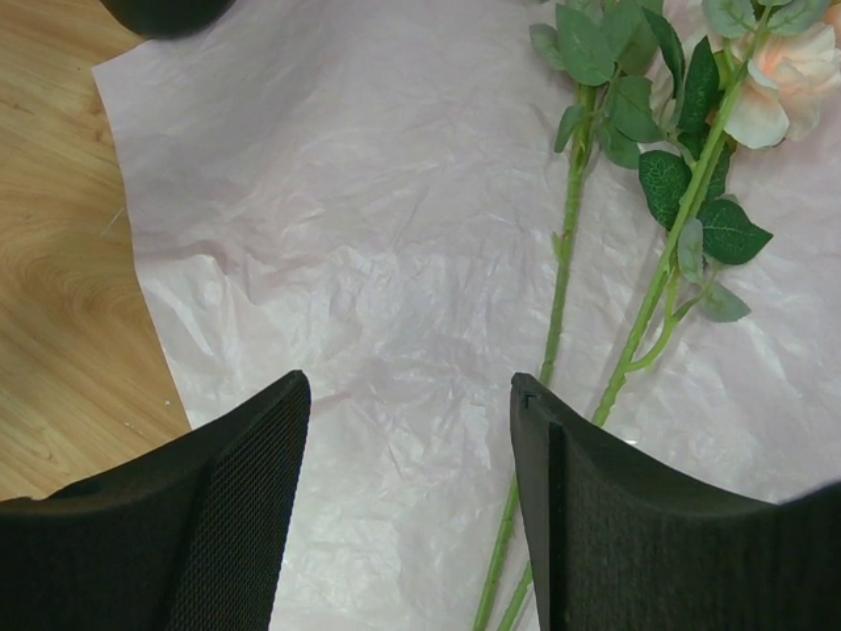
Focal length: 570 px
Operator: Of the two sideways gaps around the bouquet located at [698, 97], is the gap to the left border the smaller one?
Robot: No.
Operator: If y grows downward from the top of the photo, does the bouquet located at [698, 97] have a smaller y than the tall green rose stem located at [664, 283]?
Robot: Yes.
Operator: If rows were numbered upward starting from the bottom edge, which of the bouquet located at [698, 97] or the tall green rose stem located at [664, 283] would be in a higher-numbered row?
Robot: The bouquet.
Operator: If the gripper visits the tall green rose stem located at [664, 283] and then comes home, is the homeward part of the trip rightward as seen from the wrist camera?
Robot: No.
